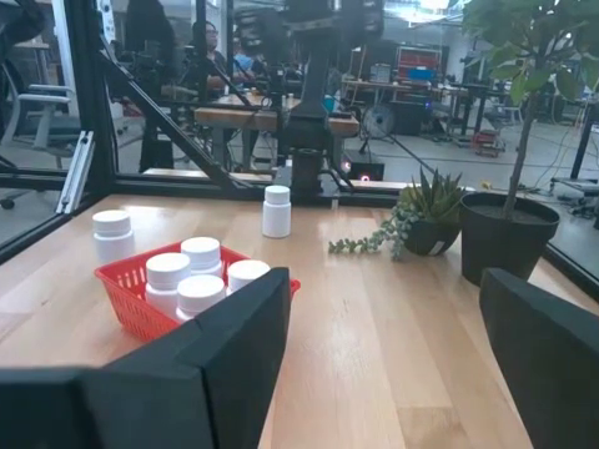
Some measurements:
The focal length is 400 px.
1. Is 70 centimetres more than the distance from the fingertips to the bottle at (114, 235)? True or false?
True.
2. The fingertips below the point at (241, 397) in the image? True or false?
False.
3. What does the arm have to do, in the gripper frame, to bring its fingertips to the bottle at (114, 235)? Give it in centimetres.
26.6 centimetres left / 10.6 centimetres down / 30.4 centimetres forward.
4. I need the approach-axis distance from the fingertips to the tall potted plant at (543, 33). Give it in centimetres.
34.0 centimetres.
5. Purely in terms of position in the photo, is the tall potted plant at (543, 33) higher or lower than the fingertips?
Higher.
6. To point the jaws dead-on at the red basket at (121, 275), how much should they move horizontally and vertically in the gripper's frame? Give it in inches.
8.6 inches left / 4.5 inches down.
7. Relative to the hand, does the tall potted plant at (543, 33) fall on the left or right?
Right.
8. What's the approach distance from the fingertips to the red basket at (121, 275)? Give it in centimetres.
22.9 centimetres.
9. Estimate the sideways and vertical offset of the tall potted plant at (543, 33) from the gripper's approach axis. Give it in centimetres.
17.8 centimetres right / 9.5 centimetres up.
